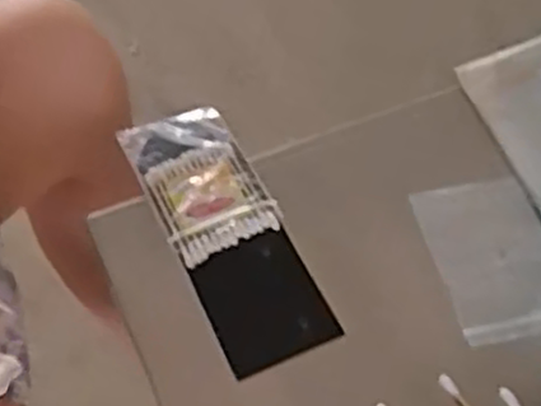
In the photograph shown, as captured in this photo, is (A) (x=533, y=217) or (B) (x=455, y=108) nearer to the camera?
(A) (x=533, y=217)

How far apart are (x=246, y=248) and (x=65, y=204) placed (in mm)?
194

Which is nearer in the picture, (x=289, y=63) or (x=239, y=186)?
(x=239, y=186)

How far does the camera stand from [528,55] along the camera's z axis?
0.548 metres

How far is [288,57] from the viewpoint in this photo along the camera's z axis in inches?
62.72

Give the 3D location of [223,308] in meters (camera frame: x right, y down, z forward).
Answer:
(-0.025, 0.056, 0.449)

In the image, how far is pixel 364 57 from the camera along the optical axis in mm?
1586

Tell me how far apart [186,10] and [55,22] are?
1.066 m

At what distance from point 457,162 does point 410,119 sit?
0.047 metres

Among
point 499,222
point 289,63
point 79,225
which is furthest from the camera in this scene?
point 289,63

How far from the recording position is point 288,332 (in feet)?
1.449

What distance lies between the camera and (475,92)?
21.43 inches

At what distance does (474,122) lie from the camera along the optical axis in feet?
1.721

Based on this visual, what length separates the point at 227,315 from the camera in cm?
44.6

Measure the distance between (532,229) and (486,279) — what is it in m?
0.047

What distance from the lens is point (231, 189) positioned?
1.612 ft

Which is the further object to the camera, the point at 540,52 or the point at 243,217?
the point at 540,52

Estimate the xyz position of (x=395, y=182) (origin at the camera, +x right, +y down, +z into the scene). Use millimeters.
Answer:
(74, -12, 500)

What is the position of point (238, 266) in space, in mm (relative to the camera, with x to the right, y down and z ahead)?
(-17, 35, 465)

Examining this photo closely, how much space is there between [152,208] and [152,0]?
3.957 feet

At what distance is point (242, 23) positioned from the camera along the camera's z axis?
159.9 centimetres

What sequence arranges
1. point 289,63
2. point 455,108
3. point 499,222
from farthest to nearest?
point 289,63, point 455,108, point 499,222
